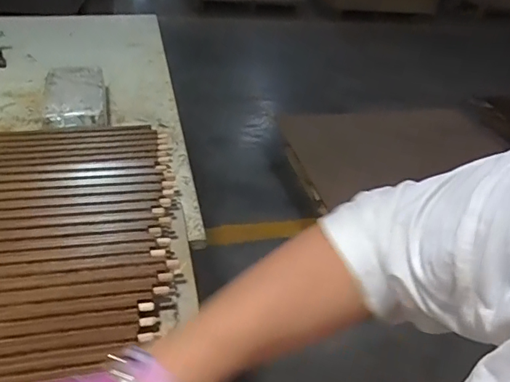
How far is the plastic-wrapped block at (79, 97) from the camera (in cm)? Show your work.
Endpoints: (43, 97), (107, 97)
Actual size ~ 12.0 cm
Size in pixels = 107 - 43 = 64 px
Focal length ~ 460 px
Distance = focal length * actual size / size in pixels = 460 * 12.0 / 64 = 86.2 cm
